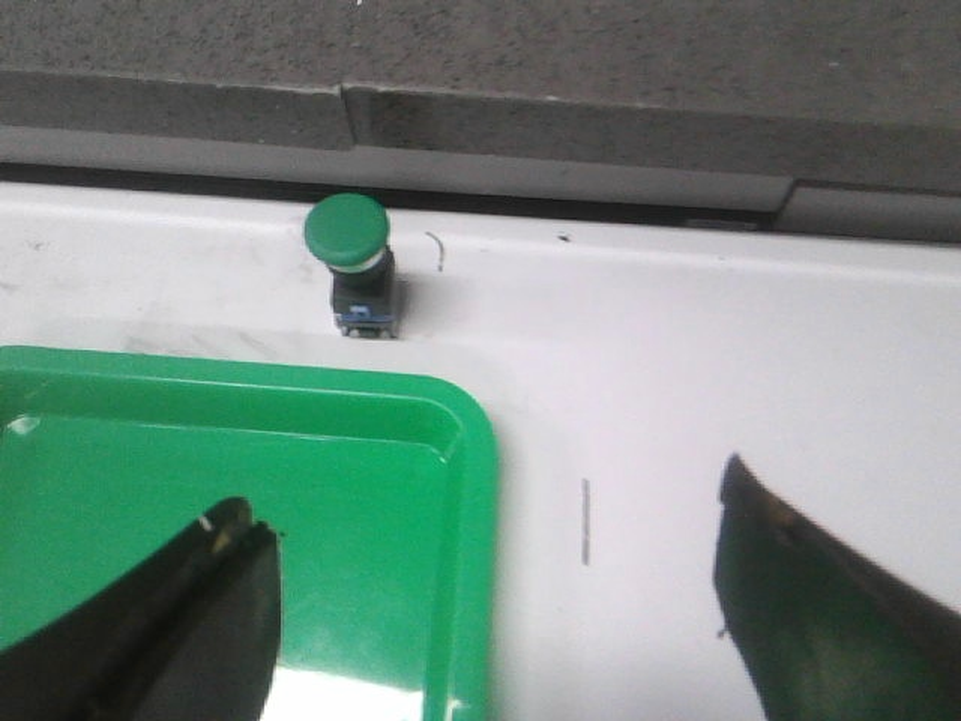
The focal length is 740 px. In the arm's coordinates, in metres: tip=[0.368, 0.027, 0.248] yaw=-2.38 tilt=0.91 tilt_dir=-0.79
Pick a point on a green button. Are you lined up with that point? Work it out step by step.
Green button: at (349, 226)
Spot straight below the gripper: (508, 703)
Error right in the image ≈ -0.063 m
Error up in the image ≈ 0.179 m
Image right, in the arm's axes = (cos(yaw), sin(yaw)) = (cos(-2.38), sin(-2.38)) = (-0.724, -0.690)
Image up, in the arm's axes = (-sin(yaw), cos(yaw)) = (0.690, -0.724)
Move = error right × image right + error up × image up = -0.063 × (-0.724, -0.690) + 0.179 × (0.690, -0.724) = (0.169, -0.086) m
New position = tip + move = (0.368, 0.027) + (0.169, -0.086) = (0.537, -0.059) m
Distance to move = √(0.169² + (-0.086)²) = 0.190 m
Lined up (within 0.02 m)? 0.190 ≥ 0.02, so no
